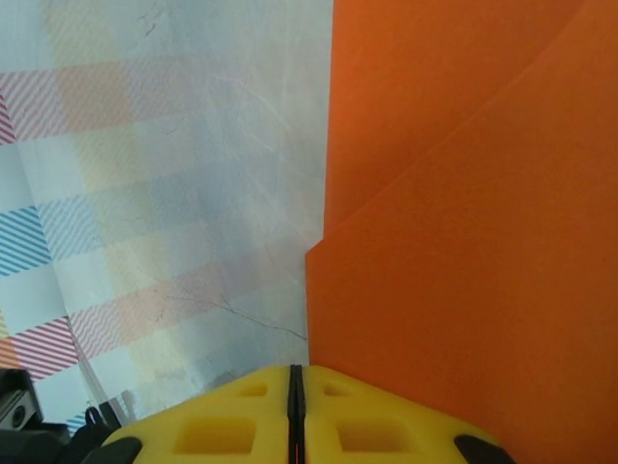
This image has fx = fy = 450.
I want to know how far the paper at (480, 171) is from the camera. approximately 2 inches
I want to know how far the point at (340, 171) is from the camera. approximately 3 inches
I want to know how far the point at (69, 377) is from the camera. approximately 27 inches
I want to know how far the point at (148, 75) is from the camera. approximately 5 inches
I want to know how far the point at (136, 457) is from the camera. approximately 2 inches
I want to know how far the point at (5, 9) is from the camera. approximately 12 inches
